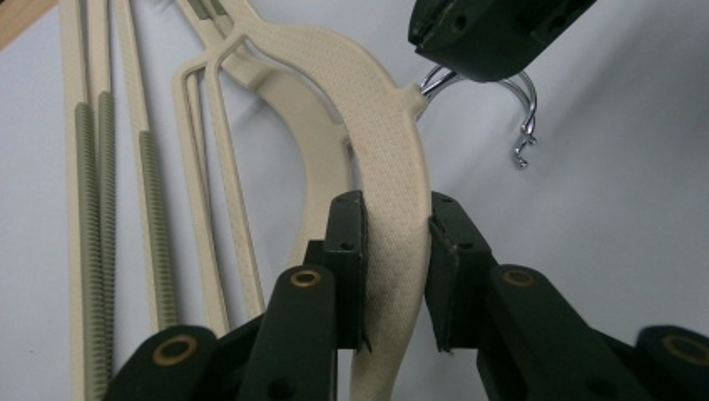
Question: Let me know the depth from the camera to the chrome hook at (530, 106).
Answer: 0.154m

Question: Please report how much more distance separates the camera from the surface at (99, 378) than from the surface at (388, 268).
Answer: 0.053m

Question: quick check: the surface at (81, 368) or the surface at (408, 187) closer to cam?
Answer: The surface at (408, 187)

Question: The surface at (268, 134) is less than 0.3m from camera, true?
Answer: Yes

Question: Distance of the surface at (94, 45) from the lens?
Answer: 0.214m

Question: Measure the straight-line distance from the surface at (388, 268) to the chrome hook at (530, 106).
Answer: 0.109m

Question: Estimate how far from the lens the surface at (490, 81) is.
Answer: 0.091m

